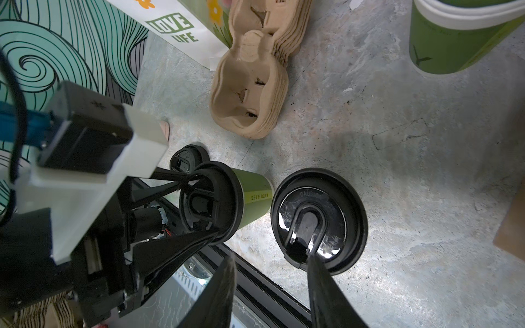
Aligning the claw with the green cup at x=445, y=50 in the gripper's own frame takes 14.8 cm to the right and 9.6 cm up.
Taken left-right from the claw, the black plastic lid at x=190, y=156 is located 15.0 cm to the left.
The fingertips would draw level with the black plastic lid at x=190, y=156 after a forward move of 26.3 cm.
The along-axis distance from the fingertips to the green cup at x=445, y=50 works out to 11.2 cm.
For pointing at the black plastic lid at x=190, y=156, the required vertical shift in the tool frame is down.
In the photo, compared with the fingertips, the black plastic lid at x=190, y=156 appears higher.
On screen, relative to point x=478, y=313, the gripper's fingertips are higher.
